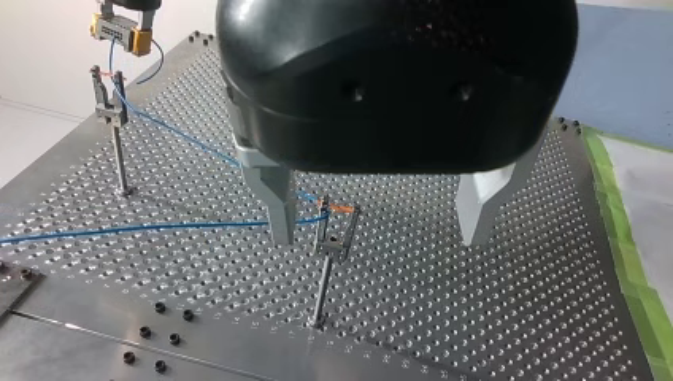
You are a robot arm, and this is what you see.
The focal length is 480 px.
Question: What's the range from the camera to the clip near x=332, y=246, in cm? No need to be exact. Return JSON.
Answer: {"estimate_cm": 44}

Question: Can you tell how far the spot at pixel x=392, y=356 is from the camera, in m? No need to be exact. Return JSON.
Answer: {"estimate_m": 0.50}

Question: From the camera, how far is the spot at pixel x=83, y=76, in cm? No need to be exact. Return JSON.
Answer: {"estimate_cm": 171}

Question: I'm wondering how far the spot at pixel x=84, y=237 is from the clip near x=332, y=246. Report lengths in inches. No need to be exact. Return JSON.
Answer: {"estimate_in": 12}

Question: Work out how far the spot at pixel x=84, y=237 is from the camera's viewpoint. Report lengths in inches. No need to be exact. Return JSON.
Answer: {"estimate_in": 22}

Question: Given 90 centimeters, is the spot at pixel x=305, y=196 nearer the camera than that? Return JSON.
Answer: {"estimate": true}

